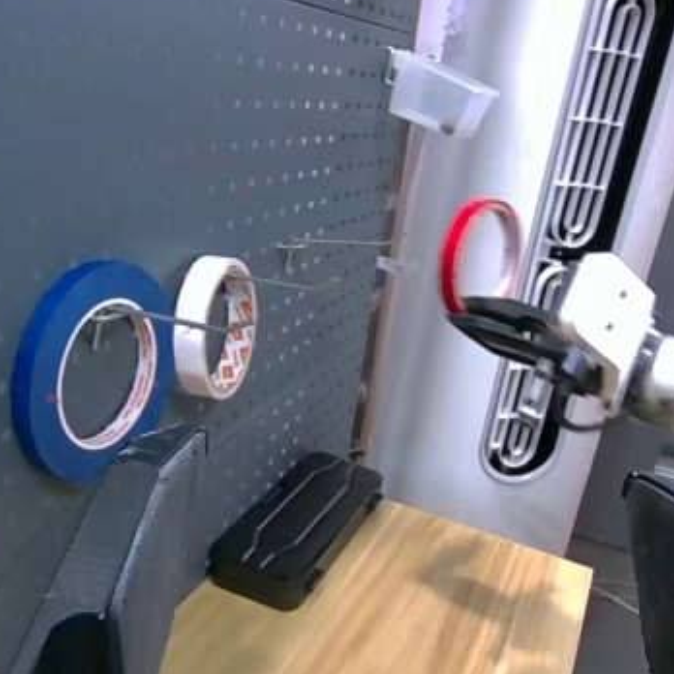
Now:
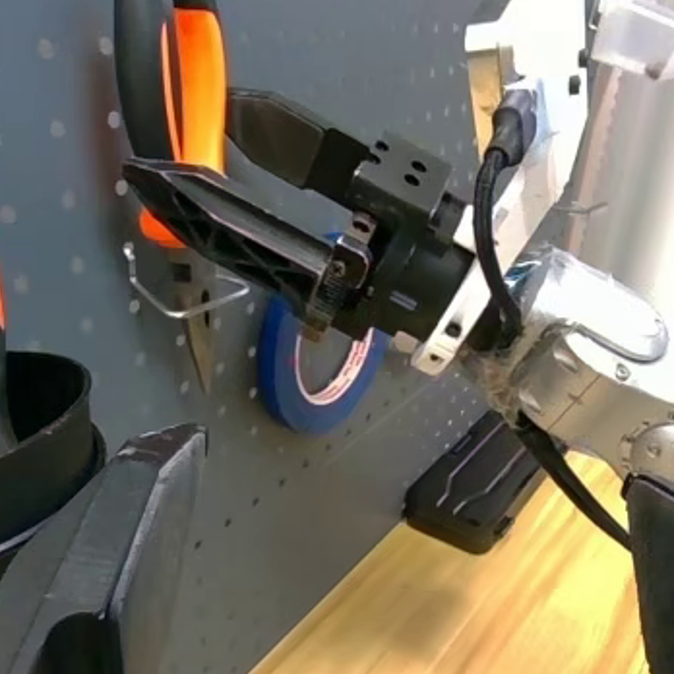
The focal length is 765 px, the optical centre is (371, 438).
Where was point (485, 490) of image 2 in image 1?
[294, 543]
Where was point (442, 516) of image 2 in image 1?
[248, 571]
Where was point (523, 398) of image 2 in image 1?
moved
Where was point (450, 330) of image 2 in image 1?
moved
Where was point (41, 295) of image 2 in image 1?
out of view
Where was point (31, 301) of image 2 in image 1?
out of view
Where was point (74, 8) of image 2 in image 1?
out of view
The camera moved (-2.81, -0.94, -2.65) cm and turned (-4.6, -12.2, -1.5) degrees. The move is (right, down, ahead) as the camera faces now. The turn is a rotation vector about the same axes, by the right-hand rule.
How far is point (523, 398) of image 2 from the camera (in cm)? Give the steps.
In image 1: it moved, so can't triangulate
Depth by eye ~ 29.1 cm
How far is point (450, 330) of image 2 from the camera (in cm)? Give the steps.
In image 1: it moved, so can't triangulate
Depth by eye ~ 26.9 cm
